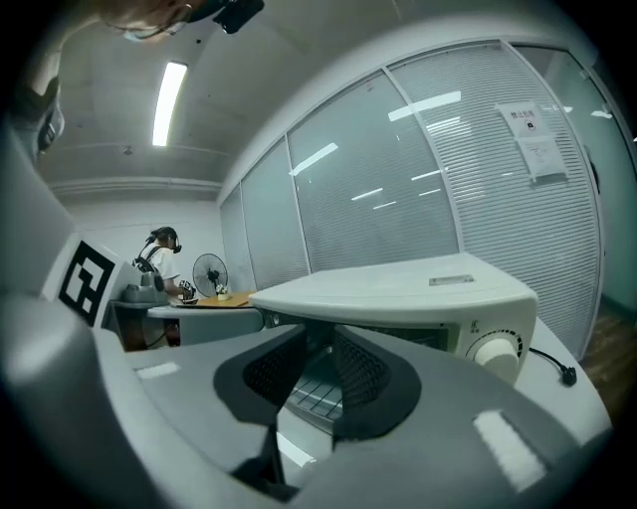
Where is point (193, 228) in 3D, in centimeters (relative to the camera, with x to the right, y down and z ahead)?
(-239.8, -45.6, 231.1)

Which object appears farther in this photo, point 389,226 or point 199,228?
point 199,228

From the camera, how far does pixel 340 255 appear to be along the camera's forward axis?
3.525ft

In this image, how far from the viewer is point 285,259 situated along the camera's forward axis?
4.825 feet

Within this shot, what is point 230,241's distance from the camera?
2.357m

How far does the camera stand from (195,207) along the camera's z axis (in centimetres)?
237.9

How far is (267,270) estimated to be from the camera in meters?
1.703

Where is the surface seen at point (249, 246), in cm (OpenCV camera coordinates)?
(-97.4, -8.6, 192.1)

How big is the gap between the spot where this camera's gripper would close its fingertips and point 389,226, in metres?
0.860

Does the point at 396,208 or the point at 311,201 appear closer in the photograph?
the point at 396,208

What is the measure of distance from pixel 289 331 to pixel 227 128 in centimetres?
317.7

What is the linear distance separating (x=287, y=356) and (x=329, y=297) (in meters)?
0.113

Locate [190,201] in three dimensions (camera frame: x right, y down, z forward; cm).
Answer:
(-256.4, -100.4, 232.0)

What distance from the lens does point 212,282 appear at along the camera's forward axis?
230.8 centimetres

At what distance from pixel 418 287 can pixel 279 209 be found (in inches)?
58.18

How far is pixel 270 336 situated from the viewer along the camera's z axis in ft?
0.267

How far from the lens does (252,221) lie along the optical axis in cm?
180.0

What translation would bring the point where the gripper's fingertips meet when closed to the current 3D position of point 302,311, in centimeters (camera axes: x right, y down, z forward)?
(-1.9, 2.6, 8.5)

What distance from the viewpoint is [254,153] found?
1.657 metres

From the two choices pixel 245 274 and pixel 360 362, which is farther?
pixel 245 274

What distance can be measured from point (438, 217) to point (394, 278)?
718 millimetres

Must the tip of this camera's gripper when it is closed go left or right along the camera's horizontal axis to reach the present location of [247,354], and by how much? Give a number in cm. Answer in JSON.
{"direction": "left", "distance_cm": 2.8}

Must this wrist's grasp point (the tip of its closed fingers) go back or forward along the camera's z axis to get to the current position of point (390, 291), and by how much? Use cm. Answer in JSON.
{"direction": "forward", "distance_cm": 5.0}

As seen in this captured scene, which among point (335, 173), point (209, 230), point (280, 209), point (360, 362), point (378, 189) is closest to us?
point (360, 362)

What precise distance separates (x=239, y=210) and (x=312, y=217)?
4.756 ft

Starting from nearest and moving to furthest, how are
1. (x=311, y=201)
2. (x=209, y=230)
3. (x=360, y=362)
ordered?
1. (x=360, y=362)
2. (x=311, y=201)
3. (x=209, y=230)

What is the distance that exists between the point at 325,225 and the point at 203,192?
302.9cm
